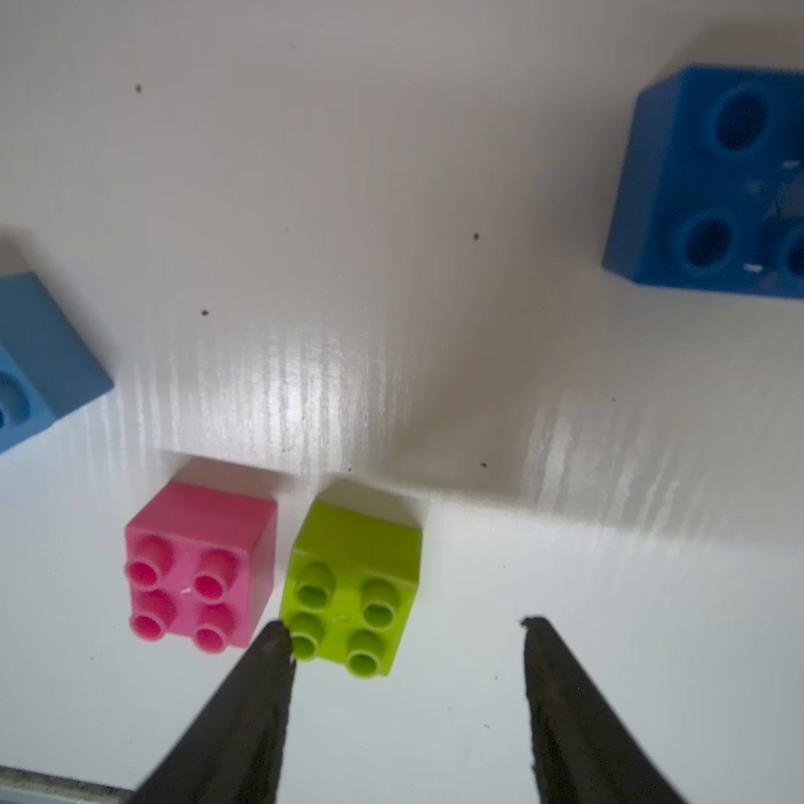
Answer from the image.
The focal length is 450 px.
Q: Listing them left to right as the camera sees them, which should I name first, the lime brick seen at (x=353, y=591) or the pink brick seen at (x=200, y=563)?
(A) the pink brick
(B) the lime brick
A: A
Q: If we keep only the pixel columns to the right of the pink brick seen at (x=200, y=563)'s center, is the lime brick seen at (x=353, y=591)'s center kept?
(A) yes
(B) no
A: A
